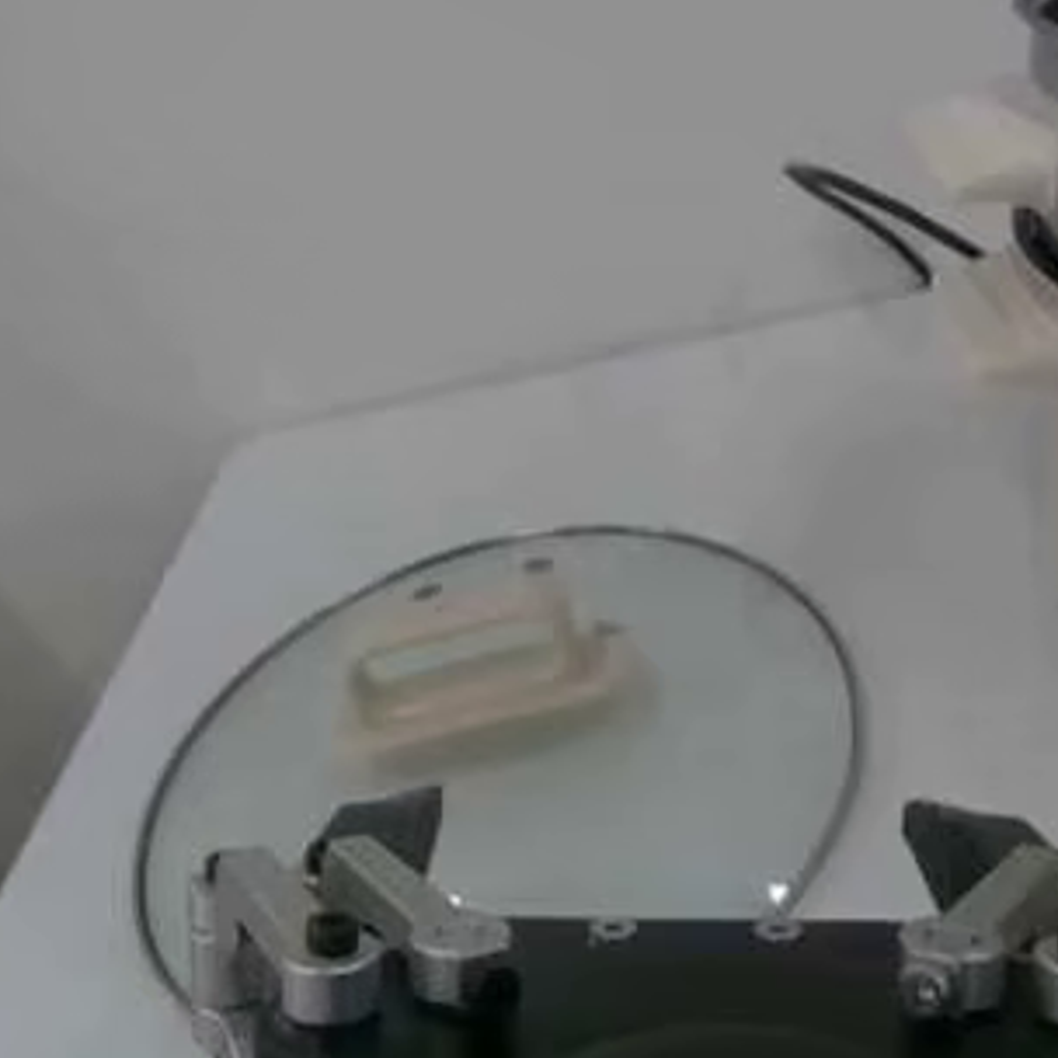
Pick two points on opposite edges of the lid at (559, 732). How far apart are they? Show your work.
True size ≈ 28.2 cm
Edge pixels: (166, 774), (858, 701)
Size in the image = √((858 - 166)² + (774 - 701)²) = 696 px
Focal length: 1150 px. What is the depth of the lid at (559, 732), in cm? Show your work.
Depth = focal length · true size / size in the image = 1150 · 28.2 / 696 = 46.6 cm
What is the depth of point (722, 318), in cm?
71.0
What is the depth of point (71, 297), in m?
0.686
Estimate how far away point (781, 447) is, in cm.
59.1
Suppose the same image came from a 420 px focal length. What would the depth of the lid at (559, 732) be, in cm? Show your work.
Depth = focal length · true size / size in the image = 420 · 28.2 / 696 = 17.0 cm
